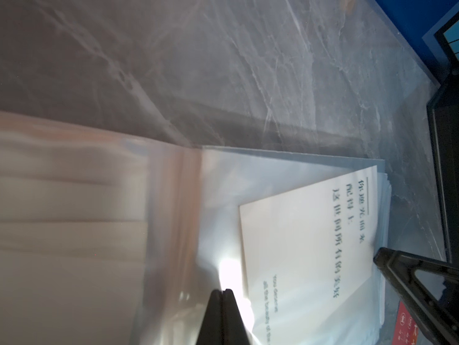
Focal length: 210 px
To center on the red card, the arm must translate right.
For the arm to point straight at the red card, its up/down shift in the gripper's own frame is 20.5 cm down.
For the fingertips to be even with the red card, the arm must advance 8.6 cm.
